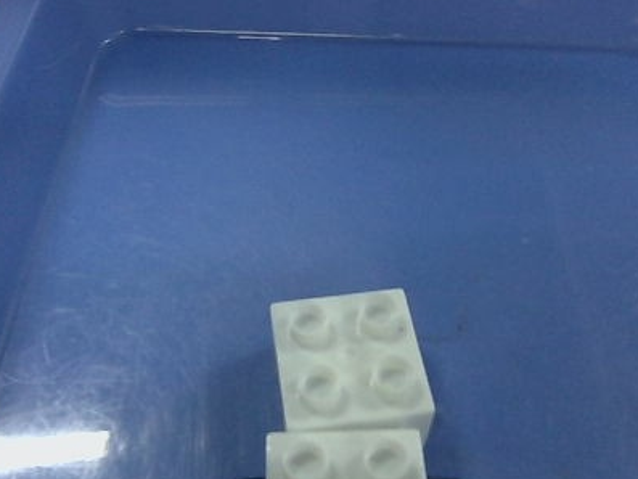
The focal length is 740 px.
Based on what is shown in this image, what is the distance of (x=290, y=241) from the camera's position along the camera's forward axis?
8.25 inches

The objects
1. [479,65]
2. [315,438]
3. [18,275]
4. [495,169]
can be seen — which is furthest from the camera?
[479,65]

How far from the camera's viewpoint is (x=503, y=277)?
0.666ft

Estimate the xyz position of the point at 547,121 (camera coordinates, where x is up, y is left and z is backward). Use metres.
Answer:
(0.038, -0.073, -0.242)

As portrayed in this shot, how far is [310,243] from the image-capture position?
20.9 cm

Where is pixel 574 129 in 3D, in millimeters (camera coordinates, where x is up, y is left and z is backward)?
(35, -81, -240)

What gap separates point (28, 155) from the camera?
0.696 ft

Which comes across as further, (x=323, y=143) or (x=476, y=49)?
(x=476, y=49)

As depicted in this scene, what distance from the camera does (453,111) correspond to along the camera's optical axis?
24.4cm

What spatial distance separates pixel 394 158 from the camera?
0.23 m

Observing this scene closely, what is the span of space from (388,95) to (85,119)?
0.10 metres

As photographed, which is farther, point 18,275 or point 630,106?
point 630,106

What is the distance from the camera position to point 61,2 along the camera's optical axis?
23.9cm

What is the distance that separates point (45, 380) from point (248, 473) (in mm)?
56

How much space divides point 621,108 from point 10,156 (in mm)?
190

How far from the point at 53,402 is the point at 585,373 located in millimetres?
130

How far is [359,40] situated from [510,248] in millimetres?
100

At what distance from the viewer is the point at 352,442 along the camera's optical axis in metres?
0.15

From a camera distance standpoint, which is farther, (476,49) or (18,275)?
(476,49)

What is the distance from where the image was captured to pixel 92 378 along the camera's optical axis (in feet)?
0.60

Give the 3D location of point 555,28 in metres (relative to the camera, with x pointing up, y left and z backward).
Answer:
(0.073, -0.082, -0.261)

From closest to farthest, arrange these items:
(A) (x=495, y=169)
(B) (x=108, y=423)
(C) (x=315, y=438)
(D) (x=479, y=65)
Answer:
(C) (x=315, y=438), (B) (x=108, y=423), (A) (x=495, y=169), (D) (x=479, y=65)

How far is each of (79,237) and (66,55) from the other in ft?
0.22
